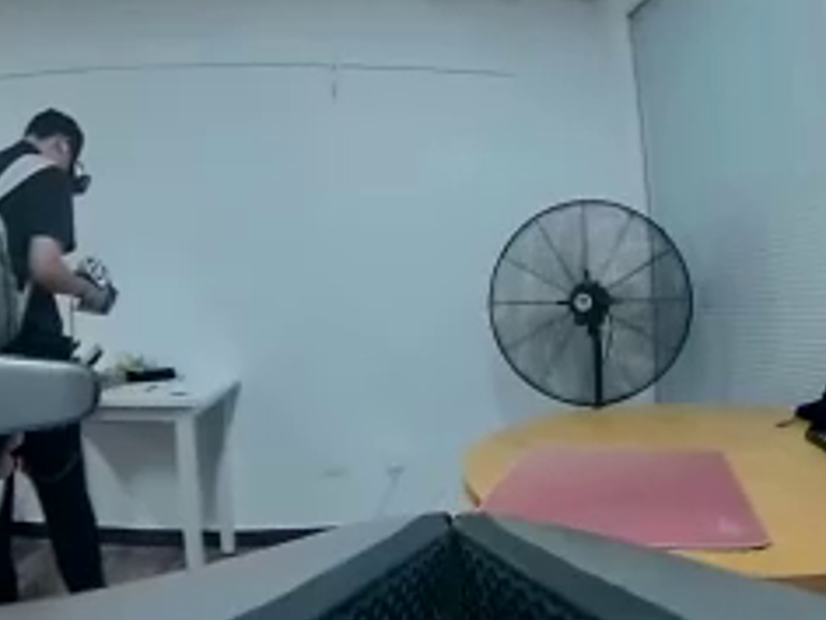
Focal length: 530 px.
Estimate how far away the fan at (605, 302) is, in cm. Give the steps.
Real size ≈ 74.8 cm
Opposite edges: (491, 302), (691, 302)
Size in pixels = 691 − 491 = 200 px
Depth = focal length × real size ÷ size in pixels = 530 × 74.8 ÷ 200 = 198.2 cm
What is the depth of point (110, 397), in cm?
147.6
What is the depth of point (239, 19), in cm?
212.4
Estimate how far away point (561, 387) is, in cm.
196.0
